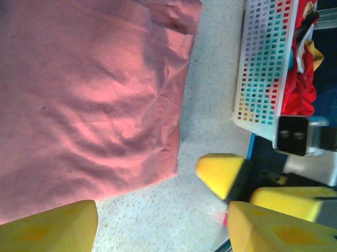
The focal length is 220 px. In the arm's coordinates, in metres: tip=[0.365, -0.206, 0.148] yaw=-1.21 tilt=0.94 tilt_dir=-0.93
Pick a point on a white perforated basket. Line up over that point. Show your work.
White perforated basket: at (262, 61)
Spot straight below the gripper: (38, 155)
Offset right in the image: about 0.415 m
Offset up in the image: about 0.089 m
Image right, in the arm's axes = (cos(yaw), sin(yaw)) = (cos(-1.21), sin(-1.21)) = (0.353, -0.936)
Image up, in the arm's axes = (-sin(yaw), cos(yaw)) = (0.936, 0.353)
Move = offset right * image right + offset up * image up = 0.415 * (0.353, -0.936) + 0.089 * (0.936, 0.353) = (0.230, -0.357) m
Goal = tip + move = (0.365, -0.206) + (0.230, -0.357) = (0.595, -0.563) m
Distance to move = sqrt(0.230^2 + (-0.357)^2) = 0.425 m
Lined up already (within 0.02 m)? 0.425 >= 0.02, so no
